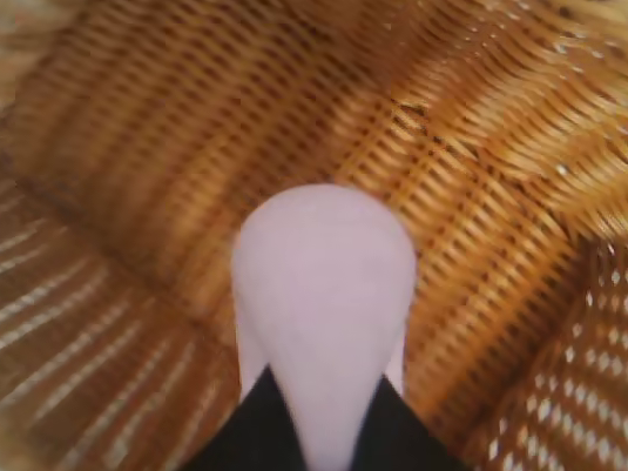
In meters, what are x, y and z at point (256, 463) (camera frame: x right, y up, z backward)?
(-0.007, -0.028, -0.074)

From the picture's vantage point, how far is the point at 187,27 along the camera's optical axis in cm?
20.1

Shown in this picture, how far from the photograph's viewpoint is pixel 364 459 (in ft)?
0.248

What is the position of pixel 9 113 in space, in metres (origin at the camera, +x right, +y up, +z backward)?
(-0.101, 0.041, -0.202)

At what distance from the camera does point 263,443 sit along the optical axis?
0.259ft

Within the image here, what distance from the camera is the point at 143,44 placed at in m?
0.202

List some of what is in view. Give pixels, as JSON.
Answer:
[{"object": "peach", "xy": [323, 271]}]

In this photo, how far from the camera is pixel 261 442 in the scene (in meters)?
0.079

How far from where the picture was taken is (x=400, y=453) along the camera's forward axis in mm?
77

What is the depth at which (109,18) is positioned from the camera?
201 mm

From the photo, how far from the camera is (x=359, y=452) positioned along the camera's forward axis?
0.078m
